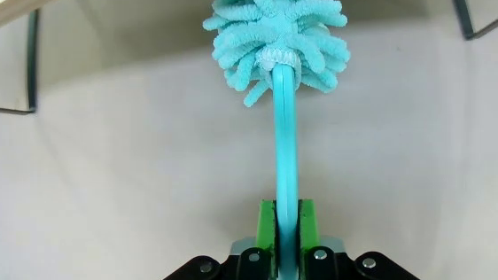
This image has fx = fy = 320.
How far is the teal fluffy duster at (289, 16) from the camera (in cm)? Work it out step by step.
Physical span ≈ 5.8 cm
Edge pixels: (217, 29), (341, 7)
Span in the image = sqrt((341 - 217)^2 + (29 - 7)^2) = 126 px
Distance = focal length * physical span / span in the image = 320 * 5.8 / 126 = 14.7 cm
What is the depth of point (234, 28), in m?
0.135
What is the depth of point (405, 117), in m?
0.224
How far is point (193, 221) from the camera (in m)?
0.234
